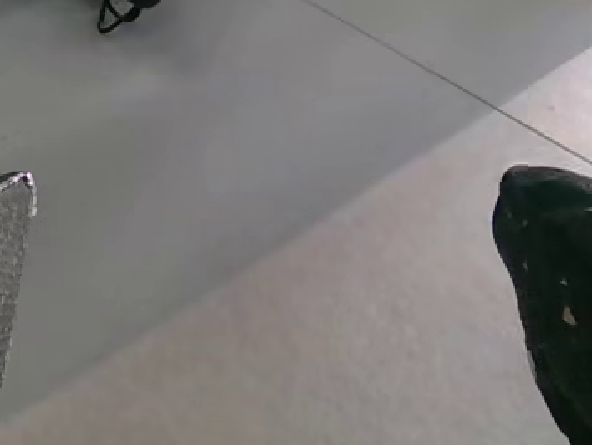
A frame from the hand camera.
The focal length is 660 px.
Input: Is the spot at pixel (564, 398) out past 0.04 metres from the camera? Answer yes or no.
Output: Yes.
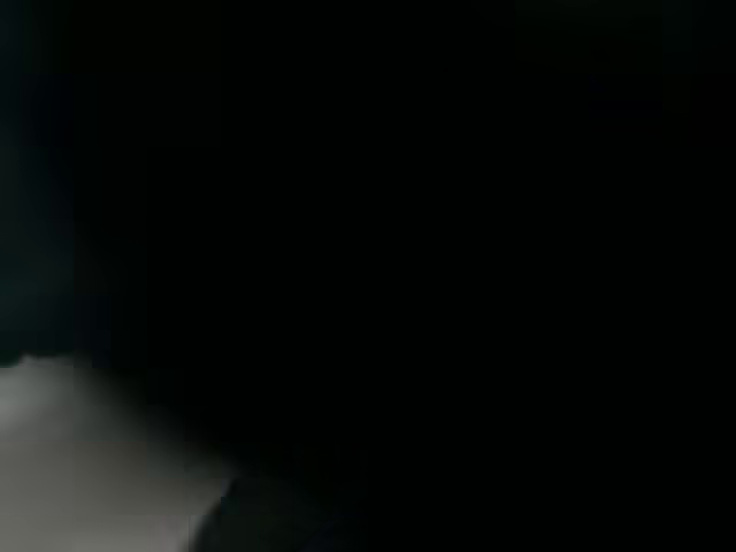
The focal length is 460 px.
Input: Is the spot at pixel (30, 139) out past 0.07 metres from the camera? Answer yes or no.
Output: No.
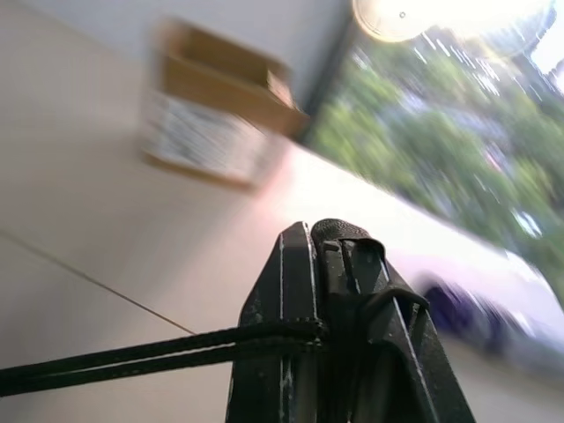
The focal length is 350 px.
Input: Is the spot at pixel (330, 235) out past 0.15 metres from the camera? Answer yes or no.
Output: No.
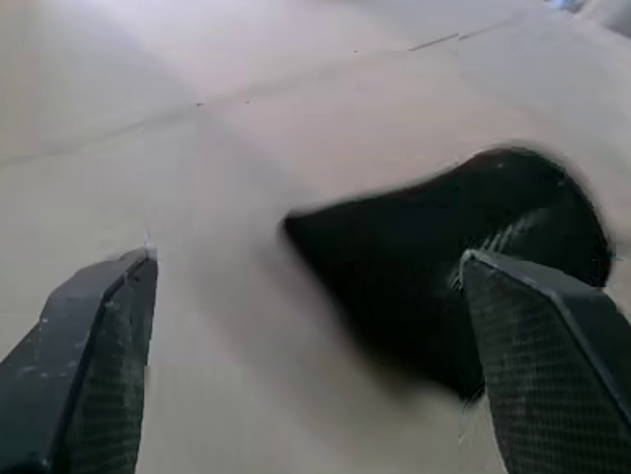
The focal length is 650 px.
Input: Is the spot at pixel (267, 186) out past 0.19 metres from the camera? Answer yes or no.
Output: Yes.
